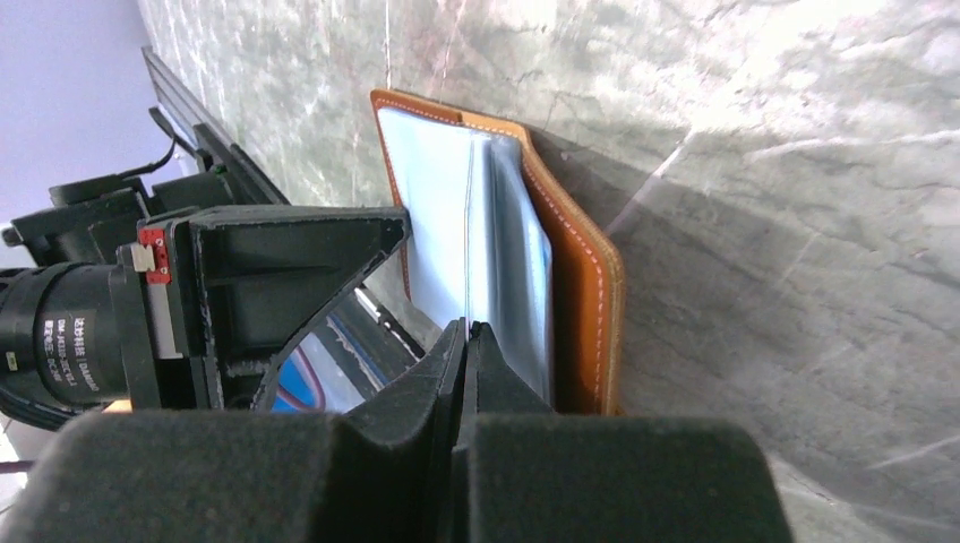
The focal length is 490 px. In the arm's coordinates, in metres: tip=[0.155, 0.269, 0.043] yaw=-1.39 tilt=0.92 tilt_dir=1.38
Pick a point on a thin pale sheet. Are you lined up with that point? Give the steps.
Thin pale sheet: at (481, 229)
Going straight down, the gripper lands at: (510, 309)
Offset right in the image ≈ -0.014 m
Offset up in the image ≈ 0.024 m
Image right, in the arm's axes = (cos(yaw), sin(yaw)) = (cos(-1.39), sin(-1.39)) = (0.180, -0.984)
Image up, in the arm's axes = (-sin(yaw), cos(yaw)) = (0.984, 0.180)
Move = offset right × image right + offset up × image up = -0.014 × (0.180, -0.984) + 0.024 × (0.984, 0.180) = (0.021, 0.018) m
New position = tip + move = (0.155, 0.269) + (0.021, 0.018) = (0.176, 0.287) m
Length of the move = √(0.021² + 0.018²) = 0.028 m
Lined up (within 0.02 m)? 0.028 ≥ 0.02, so no
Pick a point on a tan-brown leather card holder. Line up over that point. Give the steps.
Tan-brown leather card holder: at (588, 265)
Going straight down, the gripper lands at: (510, 309)
Offset right in the image ≈ 0.024 m
Offset up in the image ≈ 0.026 m
Image right, in the arm's axes = (cos(yaw), sin(yaw)) = (cos(-1.39), sin(-1.39)) = (0.180, -0.984)
Image up, in the arm's axes = (-sin(yaw), cos(yaw)) = (0.984, 0.180)
Move = offset right × image right + offset up × image up = 0.024 × (0.180, -0.984) + 0.026 × (0.984, 0.180) = (0.030, -0.019) m
New position = tip + move = (0.155, 0.269) + (0.030, -0.019) = (0.185, 0.250) m
Length of the move = √(0.030² + (-0.019)²) = 0.036 m
Already lined up (within 0.02 m)? 0.036 ≥ 0.02, so no
